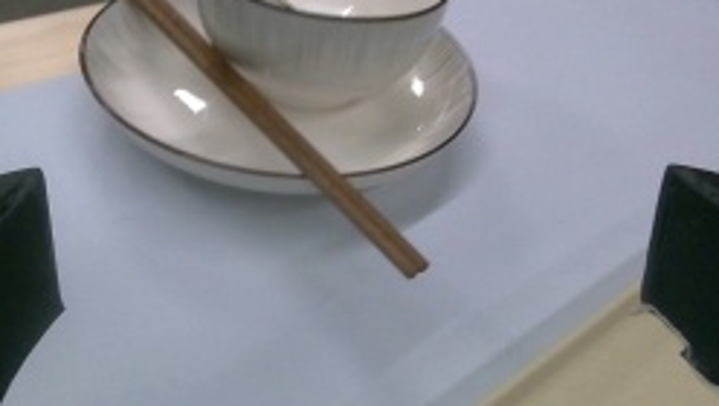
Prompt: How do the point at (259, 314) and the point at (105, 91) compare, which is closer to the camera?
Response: The point at (259, 314)

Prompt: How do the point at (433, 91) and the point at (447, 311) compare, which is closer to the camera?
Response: The point at (447, 311)

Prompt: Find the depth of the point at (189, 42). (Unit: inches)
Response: 10 in

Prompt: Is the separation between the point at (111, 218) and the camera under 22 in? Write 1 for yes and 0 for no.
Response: 1

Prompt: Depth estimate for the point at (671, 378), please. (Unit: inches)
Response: 9 in

